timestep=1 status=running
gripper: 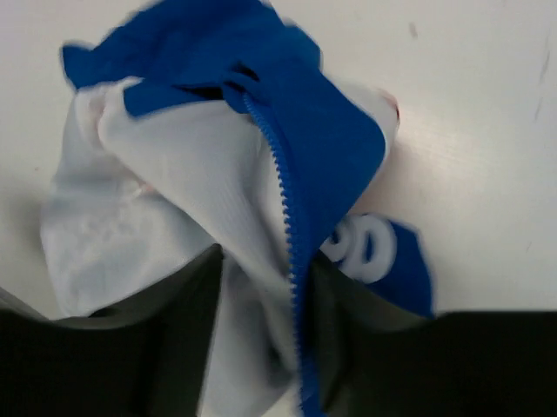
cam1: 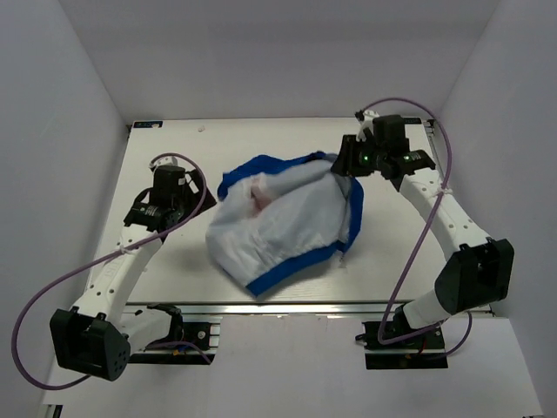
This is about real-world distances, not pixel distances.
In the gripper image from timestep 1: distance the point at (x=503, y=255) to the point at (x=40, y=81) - 61.3 cm
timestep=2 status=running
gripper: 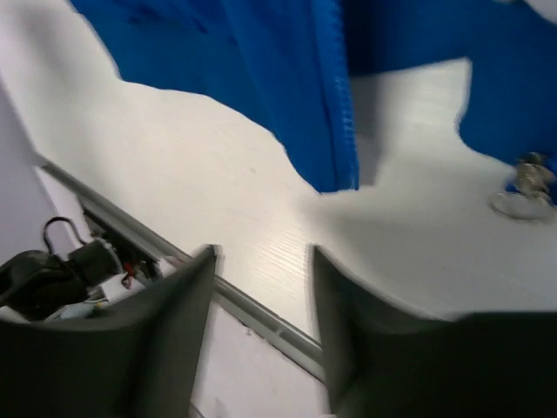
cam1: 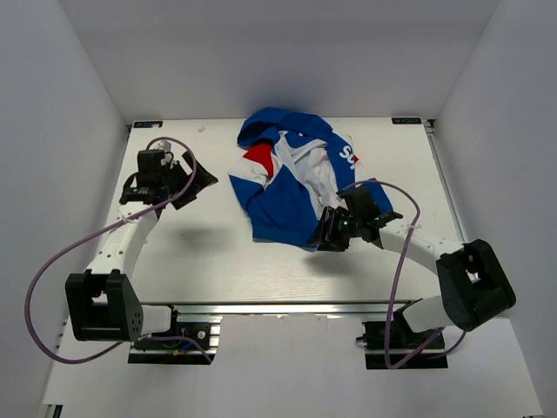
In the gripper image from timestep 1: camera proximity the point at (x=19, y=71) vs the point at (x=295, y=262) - the point at (x=295, y=262)
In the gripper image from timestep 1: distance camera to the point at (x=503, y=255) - 28.7 cm
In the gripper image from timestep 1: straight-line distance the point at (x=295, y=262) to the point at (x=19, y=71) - 59.9 cm
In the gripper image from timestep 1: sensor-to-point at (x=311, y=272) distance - 11.2 cm
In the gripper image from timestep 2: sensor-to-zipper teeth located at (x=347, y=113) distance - 13.1 cm
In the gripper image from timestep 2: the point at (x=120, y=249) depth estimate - 50.9 cm
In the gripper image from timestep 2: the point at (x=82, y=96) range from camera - 35.9 cm
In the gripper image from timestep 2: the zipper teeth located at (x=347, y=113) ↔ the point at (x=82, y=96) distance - 33.9 cm
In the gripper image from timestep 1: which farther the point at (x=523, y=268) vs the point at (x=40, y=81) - the point at (x=40, y=81)
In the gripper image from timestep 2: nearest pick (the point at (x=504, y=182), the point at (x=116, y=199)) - the point at (x=504, y=182)
